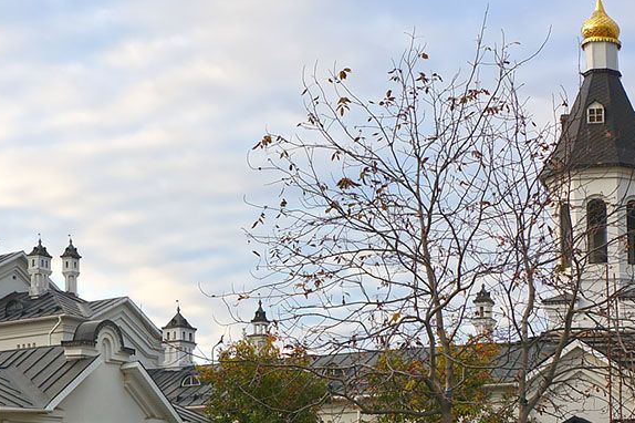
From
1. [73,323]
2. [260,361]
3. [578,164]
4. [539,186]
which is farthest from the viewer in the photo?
[73,323]

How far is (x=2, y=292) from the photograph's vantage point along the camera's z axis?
49.0 meters

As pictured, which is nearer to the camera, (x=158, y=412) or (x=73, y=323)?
(x=158, y=412)

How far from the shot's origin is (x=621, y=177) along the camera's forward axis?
39.5 metres

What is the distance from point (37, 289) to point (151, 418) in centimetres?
1791

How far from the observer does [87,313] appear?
153ft

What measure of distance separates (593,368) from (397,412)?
10.8 feet

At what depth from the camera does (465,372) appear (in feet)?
78.4

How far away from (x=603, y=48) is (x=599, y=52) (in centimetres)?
20

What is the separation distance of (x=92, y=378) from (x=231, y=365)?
443cm

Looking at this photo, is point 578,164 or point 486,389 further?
point 486,389

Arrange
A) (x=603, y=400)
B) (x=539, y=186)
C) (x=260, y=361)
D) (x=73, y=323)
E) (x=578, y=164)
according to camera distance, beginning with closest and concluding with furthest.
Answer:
(x=539, y=186) < (x=578, y=164) < (x=260, y=361) < (x=603, y=400) < (x=73, y=323)

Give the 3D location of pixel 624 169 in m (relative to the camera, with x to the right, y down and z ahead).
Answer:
(9.33, -1.25, 39.52)

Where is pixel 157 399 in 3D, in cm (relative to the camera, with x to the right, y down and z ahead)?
(-393, 462, 3131)

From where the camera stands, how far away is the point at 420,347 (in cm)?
2140

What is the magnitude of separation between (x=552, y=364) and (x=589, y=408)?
17150mm

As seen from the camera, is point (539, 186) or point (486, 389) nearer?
point (539, 186)

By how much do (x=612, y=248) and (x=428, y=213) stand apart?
64.6ft

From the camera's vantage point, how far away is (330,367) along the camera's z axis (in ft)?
69.6

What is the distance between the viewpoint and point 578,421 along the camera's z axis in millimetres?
35909

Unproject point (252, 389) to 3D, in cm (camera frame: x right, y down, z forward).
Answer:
(-160, 438, 3146)

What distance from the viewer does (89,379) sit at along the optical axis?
29.3 m

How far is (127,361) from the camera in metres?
30.5
